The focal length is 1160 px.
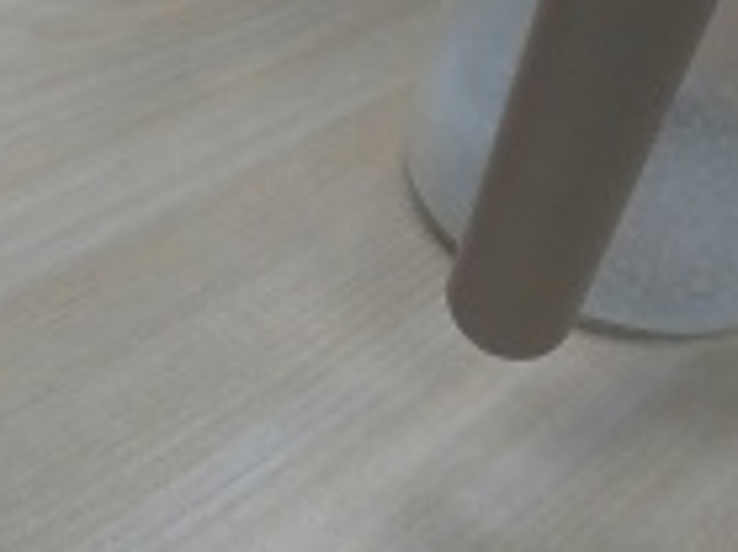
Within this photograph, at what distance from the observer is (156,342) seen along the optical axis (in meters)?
0.18

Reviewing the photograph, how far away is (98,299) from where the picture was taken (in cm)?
18.4

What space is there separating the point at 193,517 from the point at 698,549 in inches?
2.89

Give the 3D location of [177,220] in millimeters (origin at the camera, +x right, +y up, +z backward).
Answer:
(-33, 9, -201)

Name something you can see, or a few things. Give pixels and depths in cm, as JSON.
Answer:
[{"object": "jar", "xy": [730, 66], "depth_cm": 16.2}]

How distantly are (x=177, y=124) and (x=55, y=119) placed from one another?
0.02 metres

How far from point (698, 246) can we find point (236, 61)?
0.337ft

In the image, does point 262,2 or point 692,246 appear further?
point 262,2

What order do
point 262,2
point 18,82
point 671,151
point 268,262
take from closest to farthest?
point 671,151 < point 268,262 < point 18,82 < point 262,2

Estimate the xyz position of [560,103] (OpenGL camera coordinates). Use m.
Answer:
(0.021, 0.019, -0.135)

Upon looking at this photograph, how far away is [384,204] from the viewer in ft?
0.70

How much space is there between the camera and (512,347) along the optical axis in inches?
6.17

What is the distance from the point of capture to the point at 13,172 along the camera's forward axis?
0.20 metres

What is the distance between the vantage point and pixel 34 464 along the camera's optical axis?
15.9 centimetres

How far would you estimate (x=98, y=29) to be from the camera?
23.9 centimetres

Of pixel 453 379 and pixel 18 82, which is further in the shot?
pixel 18 82

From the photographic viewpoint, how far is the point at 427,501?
166 mm
